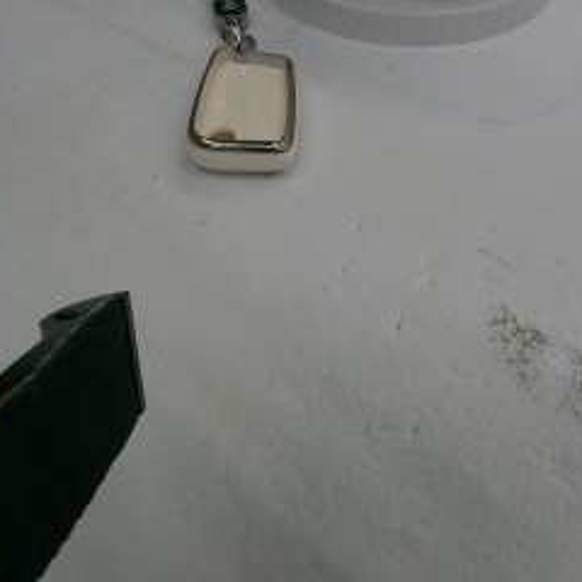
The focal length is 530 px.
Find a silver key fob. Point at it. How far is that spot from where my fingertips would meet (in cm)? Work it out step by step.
Where the fingertips would meet: pixel (372, 331), depth ≈ 11.2 cm
Silver key fob: pixel (243, 107), depth ≈ 20.4 cm
Forward = object depth − fingertip depth = 20.4 − 11.2 = 9.2 cm
Right of the fingertips ≈ -4.3 cm
Down from the fingertips ≈ -8.0 cm
Total distance = √(forward² + right² + down²) = √(9.2² + (-4.3)² + (-8.0)²) = 12.9 cm
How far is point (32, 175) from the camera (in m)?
0.198
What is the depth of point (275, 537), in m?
0.130
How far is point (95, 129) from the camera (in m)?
0.213
